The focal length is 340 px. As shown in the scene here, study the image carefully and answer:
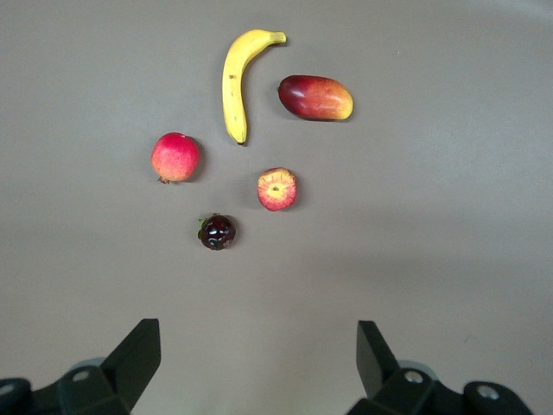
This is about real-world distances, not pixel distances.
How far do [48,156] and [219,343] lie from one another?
465 mm

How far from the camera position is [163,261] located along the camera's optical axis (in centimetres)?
62.0

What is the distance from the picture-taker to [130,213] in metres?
0.610

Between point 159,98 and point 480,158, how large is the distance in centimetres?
56.3

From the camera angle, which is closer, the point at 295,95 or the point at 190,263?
the point at 295,95

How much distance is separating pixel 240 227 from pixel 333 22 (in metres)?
0.380

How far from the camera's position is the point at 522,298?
1.965 feet

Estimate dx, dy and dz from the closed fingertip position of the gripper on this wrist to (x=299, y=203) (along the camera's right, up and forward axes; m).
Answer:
(0.046, 0.076, 0.430)

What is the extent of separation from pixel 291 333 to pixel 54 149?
1.797ft

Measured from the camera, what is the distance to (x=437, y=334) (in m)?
0.616

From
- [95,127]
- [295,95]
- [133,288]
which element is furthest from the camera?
[133,288]

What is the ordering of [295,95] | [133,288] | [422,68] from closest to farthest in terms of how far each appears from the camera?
[295,95]
[422,68]
[133,288]

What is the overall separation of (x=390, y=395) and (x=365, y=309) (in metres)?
0.550

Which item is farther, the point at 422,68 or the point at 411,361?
the point at 411,361

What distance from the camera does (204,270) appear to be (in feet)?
2.031

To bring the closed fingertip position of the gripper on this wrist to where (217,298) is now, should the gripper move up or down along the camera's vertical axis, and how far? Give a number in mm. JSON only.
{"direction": "down", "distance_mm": 101}

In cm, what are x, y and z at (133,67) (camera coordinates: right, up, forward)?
(-25.1, 24.7, 57.3)

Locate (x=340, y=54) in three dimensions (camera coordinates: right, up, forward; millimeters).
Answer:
(103, 262, 556)

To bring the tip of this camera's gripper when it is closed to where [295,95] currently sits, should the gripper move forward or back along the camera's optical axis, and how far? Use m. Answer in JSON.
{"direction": "forward", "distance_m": 0.354}

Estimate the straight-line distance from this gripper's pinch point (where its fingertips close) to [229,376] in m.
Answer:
0.554

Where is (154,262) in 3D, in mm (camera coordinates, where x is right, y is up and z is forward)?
(-232, -95, 621)

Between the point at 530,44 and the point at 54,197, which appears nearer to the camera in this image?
the point at 530,44

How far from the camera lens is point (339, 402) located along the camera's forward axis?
644mm

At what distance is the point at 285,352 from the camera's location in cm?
63.4

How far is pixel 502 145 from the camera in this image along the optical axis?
564 mm

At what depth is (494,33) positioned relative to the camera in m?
0.541

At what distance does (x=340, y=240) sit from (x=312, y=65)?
1.002 ft
